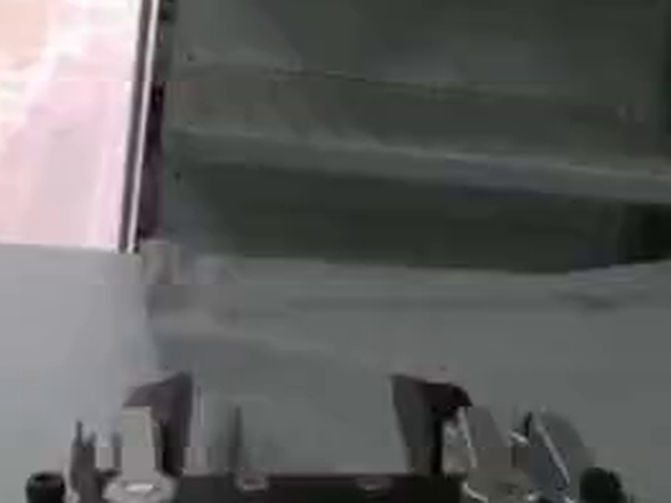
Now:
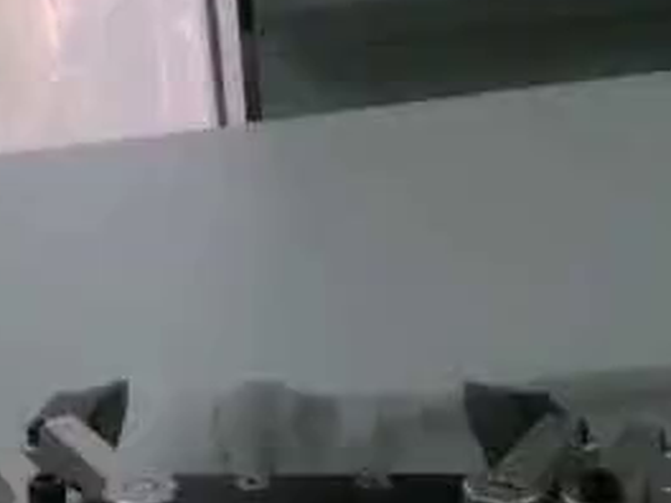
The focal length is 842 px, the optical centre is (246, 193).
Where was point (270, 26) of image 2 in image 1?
[187, 172]
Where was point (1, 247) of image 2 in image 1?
out of view
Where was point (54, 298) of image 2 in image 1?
out of view
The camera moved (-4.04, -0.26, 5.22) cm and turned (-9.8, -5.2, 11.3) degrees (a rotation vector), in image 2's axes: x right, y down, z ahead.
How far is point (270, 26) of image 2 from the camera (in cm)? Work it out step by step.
In image 1: (187, 172)
Lens distortion: small
With the camera's turn undone = (187, 172) rotated by (9.8, 5.2, -11.3) degrees = (245, 32)
Disparity in x = 245 - 270 = -25 px
Pixels from centre = 245 - 246 = -1 px
Depth = (focal length * move right - pixels from centre * move ahead) / disparity = (842 * (-4.04) - (-1) * 5.22) / (-25) = (-3401.68 - (-5.22)) / (-25) = -3396.46 / (-25) = 135.9 cm
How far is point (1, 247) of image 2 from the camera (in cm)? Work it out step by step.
In image 1: out of view, so can't triangulate
Depth ~ 34.8 cm
